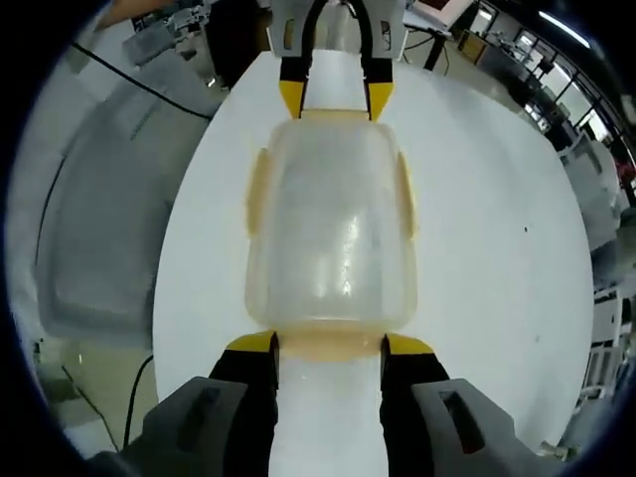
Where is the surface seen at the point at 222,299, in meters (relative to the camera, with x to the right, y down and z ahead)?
(-0.114, 0.063, 0.204)

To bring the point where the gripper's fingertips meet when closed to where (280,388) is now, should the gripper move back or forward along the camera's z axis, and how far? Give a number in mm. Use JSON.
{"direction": "forward", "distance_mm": 52}

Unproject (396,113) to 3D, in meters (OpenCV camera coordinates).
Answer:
(0.124, -0.228, 0.310)

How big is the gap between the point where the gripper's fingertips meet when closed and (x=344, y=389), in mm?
116

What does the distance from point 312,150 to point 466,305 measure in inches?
10.14

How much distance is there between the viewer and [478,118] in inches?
13.81

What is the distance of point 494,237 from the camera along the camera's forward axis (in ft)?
0.821

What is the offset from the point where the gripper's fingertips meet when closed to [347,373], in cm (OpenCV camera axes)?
(1.1, 8.2, 6.2)

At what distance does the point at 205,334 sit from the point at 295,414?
134mm

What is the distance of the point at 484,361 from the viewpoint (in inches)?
7.63

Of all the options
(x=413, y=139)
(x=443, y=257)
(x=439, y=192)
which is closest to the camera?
(x=443, y=257)

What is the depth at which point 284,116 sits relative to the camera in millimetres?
289

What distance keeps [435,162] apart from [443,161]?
19 mm

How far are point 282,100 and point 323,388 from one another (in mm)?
424

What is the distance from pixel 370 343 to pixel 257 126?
32.1 centimetres

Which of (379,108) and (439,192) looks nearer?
(379,108)

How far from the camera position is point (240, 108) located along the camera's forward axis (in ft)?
0.965

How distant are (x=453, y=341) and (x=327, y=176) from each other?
9.43 inches

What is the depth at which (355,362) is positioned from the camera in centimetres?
19.4

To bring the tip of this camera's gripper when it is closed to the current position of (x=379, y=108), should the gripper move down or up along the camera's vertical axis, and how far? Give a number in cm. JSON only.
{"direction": "up", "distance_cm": 16.8}

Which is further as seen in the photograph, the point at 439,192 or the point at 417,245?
the point at 439,192

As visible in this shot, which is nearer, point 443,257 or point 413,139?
point 443,257

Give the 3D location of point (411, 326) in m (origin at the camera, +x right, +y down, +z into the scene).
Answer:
(0.095, 0.094, 0.208)

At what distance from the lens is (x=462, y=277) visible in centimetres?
22.8

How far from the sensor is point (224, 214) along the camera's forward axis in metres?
0.233

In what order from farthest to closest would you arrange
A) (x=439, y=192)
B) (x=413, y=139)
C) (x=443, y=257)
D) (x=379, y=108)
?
(x=413, y=139)
(x=439, y=192)
(x=443, y=257)
(x=379, y=108)

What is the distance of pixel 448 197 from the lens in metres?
0.262
